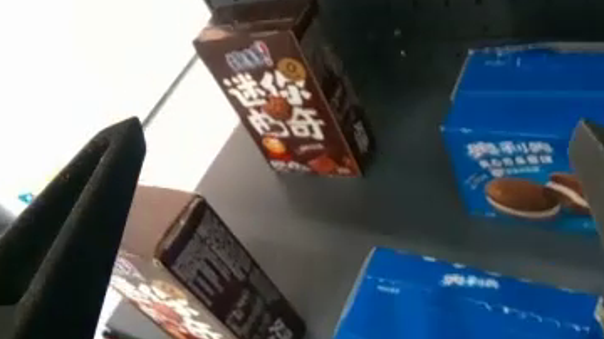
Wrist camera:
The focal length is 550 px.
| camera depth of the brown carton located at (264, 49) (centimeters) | 38 |
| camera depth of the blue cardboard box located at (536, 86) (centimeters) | 32 |
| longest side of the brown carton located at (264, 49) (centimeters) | 15 |
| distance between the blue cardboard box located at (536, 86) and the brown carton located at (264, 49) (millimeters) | 177 |
